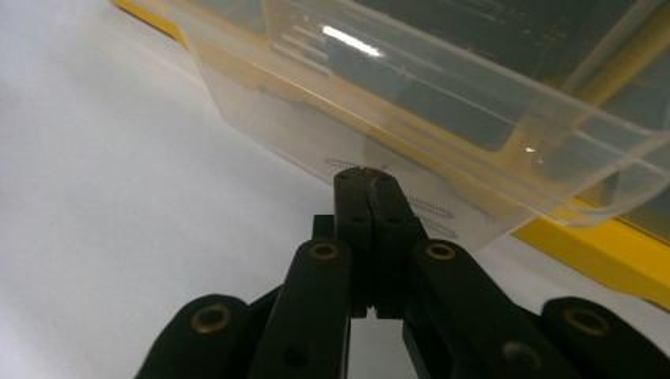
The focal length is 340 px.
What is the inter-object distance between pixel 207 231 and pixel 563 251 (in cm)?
15.0

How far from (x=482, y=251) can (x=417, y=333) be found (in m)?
0.092

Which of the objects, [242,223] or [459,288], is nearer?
[459,288]

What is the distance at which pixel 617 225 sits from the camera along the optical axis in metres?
0.126

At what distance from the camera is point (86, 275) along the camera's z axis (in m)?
0.144

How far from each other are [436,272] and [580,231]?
0.094 m

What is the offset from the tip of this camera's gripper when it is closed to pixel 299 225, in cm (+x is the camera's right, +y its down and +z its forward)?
(-2.4, 0.9, 4.2)

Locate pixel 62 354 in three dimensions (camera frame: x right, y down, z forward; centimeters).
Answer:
(-10.5, 6.4, 13.2)

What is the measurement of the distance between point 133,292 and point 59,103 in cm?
11.6

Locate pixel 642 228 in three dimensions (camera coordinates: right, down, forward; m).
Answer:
(0.112, 0.014, 0.124)

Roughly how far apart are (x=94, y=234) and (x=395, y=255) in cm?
14.2

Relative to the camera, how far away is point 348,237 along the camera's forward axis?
8.0 cm

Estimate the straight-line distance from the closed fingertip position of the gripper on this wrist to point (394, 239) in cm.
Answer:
3.6

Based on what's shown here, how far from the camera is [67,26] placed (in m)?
0.204

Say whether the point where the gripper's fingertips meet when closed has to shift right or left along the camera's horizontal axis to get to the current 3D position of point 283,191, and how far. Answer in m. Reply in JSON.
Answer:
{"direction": "left", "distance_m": 0.033}

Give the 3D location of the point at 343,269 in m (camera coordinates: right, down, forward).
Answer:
(0.002, 0.016, 0.067)

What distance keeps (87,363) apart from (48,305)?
0.101 ft

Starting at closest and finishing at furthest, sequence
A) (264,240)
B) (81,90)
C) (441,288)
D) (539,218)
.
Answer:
(441,288) < (539,218) < (264,240) < (81,90)

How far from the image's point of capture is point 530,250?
0.488 feet

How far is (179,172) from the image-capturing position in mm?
165

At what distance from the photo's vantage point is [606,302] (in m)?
0.140

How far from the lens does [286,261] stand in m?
0.148

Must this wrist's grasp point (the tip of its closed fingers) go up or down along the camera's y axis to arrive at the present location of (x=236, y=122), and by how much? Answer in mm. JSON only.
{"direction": "up", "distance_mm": 40}

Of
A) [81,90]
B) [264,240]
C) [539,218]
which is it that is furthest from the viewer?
[81,90]

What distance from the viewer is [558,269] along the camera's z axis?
145mm

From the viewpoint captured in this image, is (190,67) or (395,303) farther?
(190,67)

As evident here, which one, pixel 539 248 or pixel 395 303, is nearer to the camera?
pixel 395 303
